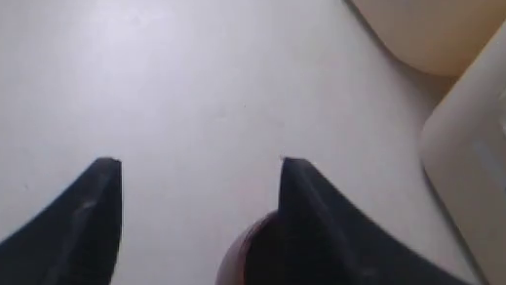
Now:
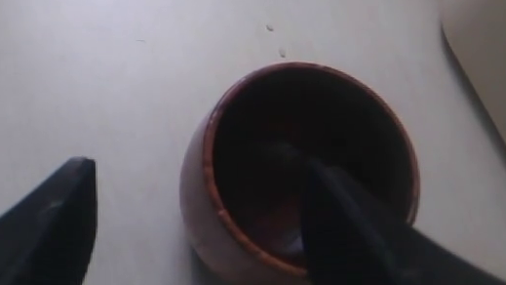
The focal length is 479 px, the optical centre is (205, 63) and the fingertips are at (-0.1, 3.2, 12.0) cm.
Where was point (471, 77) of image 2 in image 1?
[445, 205]
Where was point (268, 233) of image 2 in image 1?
out of view
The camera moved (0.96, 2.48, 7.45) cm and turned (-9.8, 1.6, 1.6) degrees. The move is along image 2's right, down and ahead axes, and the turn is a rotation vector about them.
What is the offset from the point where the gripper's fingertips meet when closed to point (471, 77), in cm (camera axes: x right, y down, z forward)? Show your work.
In image 1: (445, 205)
Lens distortion: small
With the camera's turn undone = (445, 205) rotated by (9.8, -1.6, -1.6) degrees = (423, 112)
Disparity in x = 423 - 471 = -48 px
Pixels from centre = 423 - 205 = 218 px
Depth = (focal length * move right - pixels from centre * move ahead) / disparity = (479 * 0.96 - 218 * 7.45) / (-48) = (459.84 - 1624.1) / (-48) = -1164.26 / (-48) = 24.3 cm
Right of the camera = (x - centre x) * depth / focal length = (471 - 205) * 24.3 / 479 = 13.5 cm
Down from the camera = (y - centre y) * depth / focal length = (77 - 63) * 24.3 / 479 = 0.7 cm
From the fingertips = (right, down, depth) - fingertips = (13.5, 0.7, 24.3) - (-0.1, 3.2, 12.0) = (13.6, -2.5, 12.3) cm
Would the fingertips close on that exact spot? no
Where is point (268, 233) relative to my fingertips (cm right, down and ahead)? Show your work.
In image 1: out of view, so can't triangulate
Depth by eye ~ 19.5 cm
Right of the camera = (x - centre x) * depth / focal length = (268 - 205) * 19.5 / 479 = 2.6 cm
Down from the camera = (y - centre y) * depth / focal length = (233 - 63) * 19.5 / 479 = 6.9 cm
From the fingertips = (right, down, depth) - fingertips = (2.6, 6.9, 19.5) - (-0.1, 3.2, 12.0) = (2.7, 3.7, 7.5) cm
Would the fingertips close on that exact spot? no
